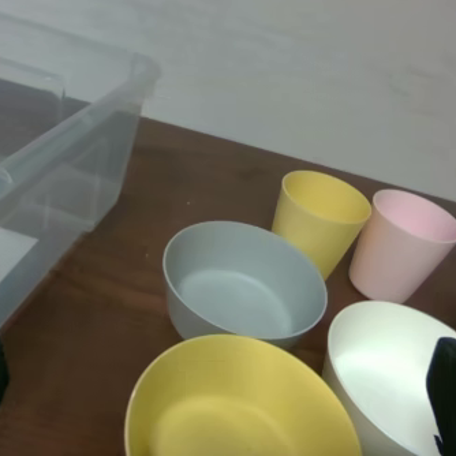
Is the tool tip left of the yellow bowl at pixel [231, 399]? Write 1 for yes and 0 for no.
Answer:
1
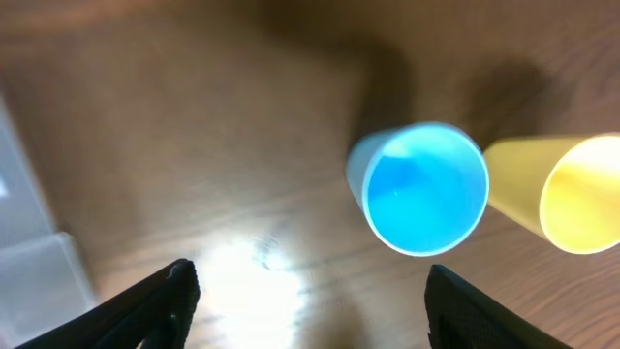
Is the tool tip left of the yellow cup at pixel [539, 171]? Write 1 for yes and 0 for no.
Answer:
1
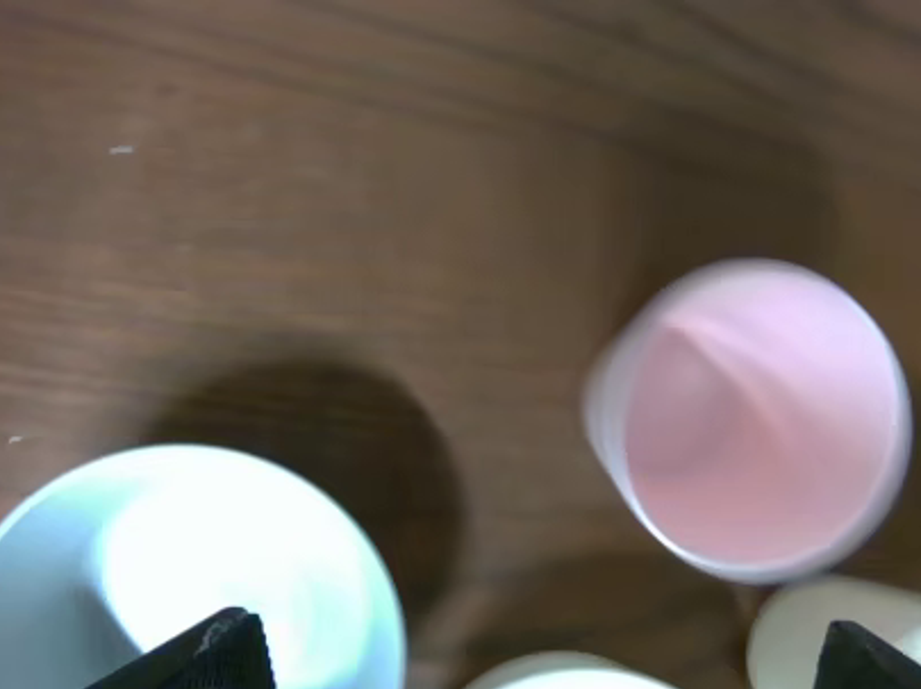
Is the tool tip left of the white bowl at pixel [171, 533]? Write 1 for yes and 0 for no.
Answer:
0
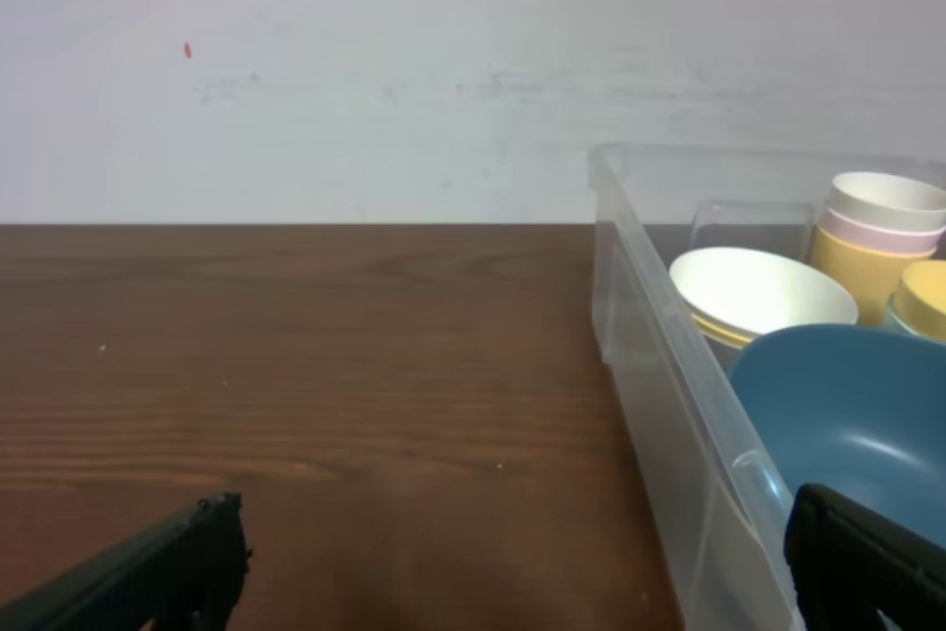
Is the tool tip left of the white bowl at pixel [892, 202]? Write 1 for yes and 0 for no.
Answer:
1
